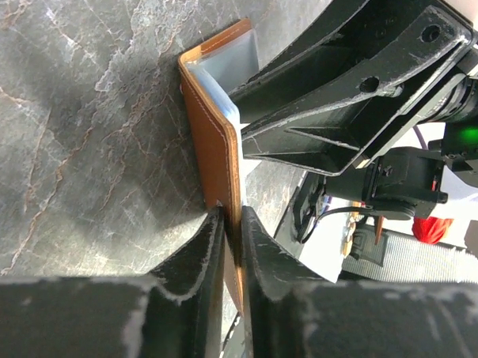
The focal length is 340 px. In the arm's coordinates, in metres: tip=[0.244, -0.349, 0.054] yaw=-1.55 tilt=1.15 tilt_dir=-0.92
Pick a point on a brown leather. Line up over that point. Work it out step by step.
Brown leather: pixel (213, 132)
Spot straight below the gripper: (150, 193)
Error right in the image ≈ 0.002 m
Error up in the image ≈ 0.034 m
Image right, in the arm's axes = (cos(yaw), sin(yaw)) = (cos(-1.55), sin(-1.55)) = (0.021, -1.000)
Image up, in the arm's axes = (-sin(yaw), cos(yaw)) = (1.000, 0.021)
Move = error right × image right + error up × image up = 0.002 × (0.021, -1.000) + 0.034 × (1.000, 0.021) = (0.034, -0.001) m
Goal = tip + move = (0.244, -0.349) + (0.034, -0.001) = (0.278, -0.350) m
Length of the move = √(0.034² + (-0.001)²) = 0.034 m
Already lined up (within 0.02 m)? 0.034 ≥ 0.02, so no
